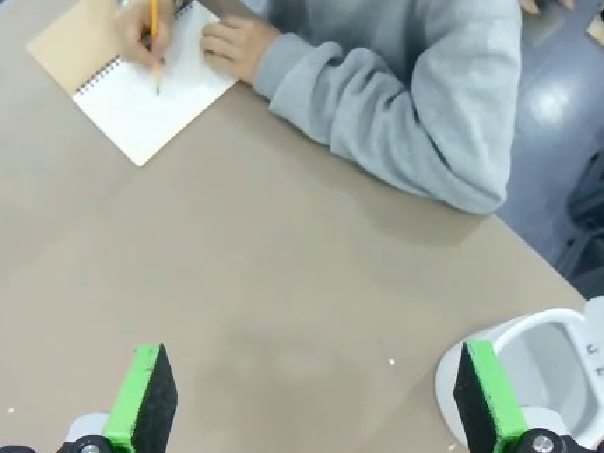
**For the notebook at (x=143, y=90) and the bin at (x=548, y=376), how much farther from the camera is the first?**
About 11.2cm

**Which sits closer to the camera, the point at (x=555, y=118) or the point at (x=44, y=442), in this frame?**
The point at (x=44, y=442)

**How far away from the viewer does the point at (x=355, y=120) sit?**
About 52.8cm

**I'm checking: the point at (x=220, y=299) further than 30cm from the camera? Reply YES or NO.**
YES

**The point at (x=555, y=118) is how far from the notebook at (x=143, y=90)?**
About 157.7cm

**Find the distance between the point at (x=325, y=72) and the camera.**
About 54.1cm

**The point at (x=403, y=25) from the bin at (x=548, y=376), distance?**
About 42.6cm

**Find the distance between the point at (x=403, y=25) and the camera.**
About 55.0cm

